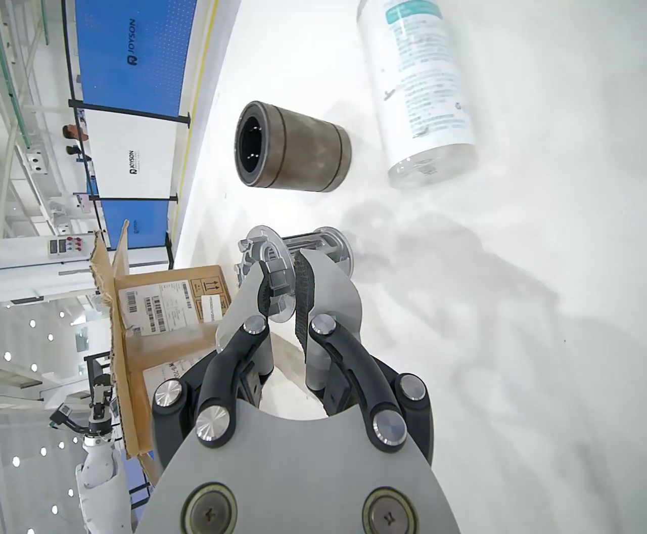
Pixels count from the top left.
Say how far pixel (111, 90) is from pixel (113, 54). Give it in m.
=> about 0.35 m
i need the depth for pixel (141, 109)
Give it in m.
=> about 2.51 m
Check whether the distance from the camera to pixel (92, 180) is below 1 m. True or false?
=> false
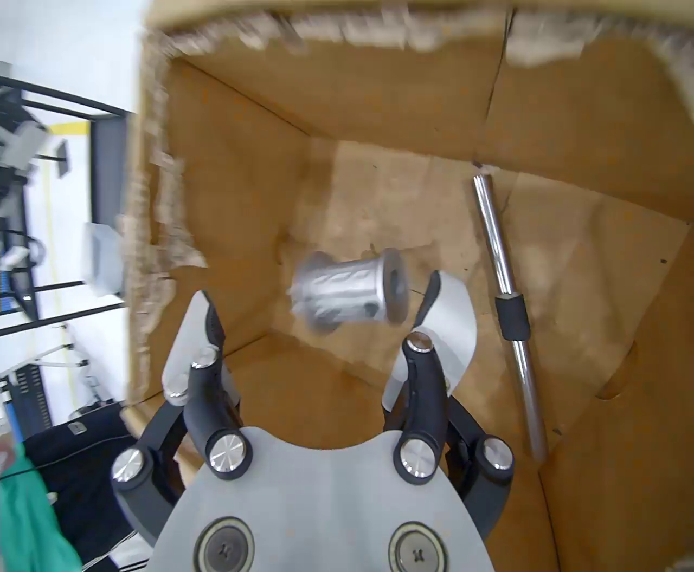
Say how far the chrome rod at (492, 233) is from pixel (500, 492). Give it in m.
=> about 0.17 m
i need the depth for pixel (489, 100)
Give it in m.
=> about 0.10 m
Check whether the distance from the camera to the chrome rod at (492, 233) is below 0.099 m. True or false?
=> false
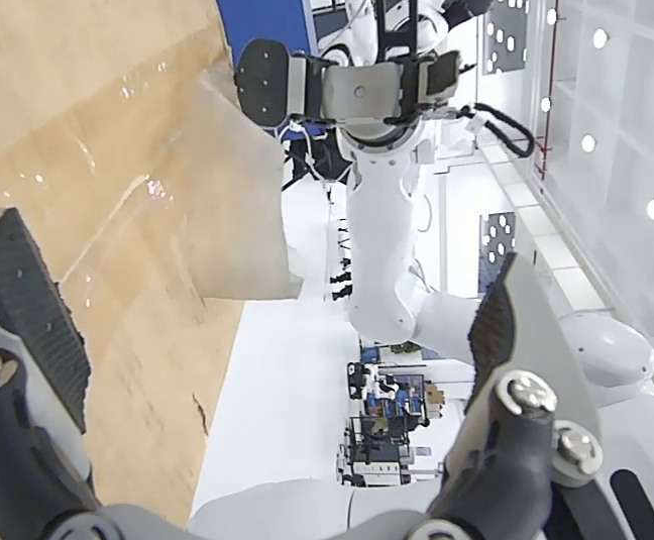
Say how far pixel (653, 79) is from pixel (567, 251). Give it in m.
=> about 2.37 m
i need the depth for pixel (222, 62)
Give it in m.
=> about 0.31 m
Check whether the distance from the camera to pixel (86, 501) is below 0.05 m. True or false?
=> false
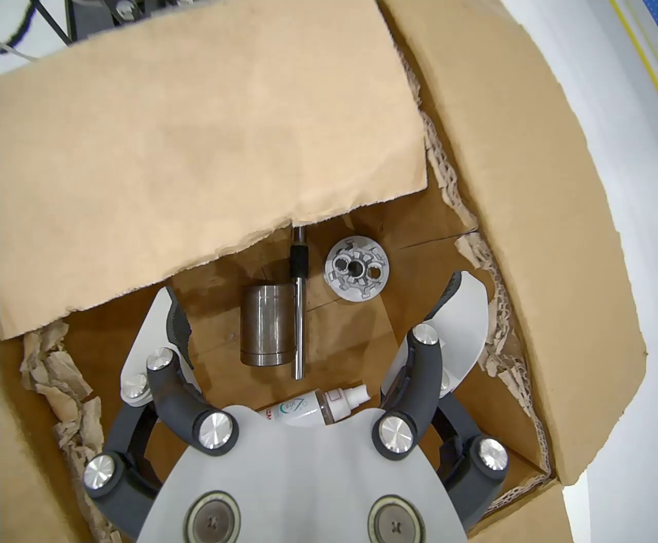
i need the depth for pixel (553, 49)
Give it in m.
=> about 1.14 m
